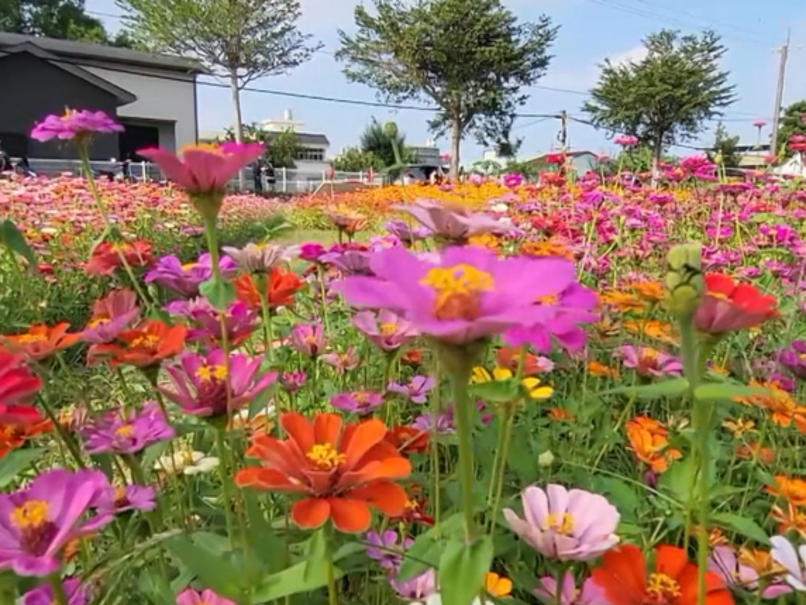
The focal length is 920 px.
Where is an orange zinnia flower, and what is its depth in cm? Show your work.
Pixel: (330, 470)
Edges: (245, 454), (405, 491)
Size in the image = sqrt((405 - 245)**2 + (491 - 454)**2) = 164 px
Actual size ~ 6.5 cm
Depth = focal length * actual size / size in the image = 920 * 6.5 / 164 = 36.5 cm
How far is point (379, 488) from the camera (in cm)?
36.6
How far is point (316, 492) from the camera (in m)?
0.362
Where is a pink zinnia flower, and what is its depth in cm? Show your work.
Pixel: (462, 292)
Edges: (336, 286), (561, 292)
Size in the image = sqrt((561 - 336)**2 + (292 - 286)**2) = 225 px
Actual size ~ 7.6 cm
Depth = focal length * actual size / size in the image = 920 * 7.6 / 225 = 31.1 cm
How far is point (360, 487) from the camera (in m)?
0.368
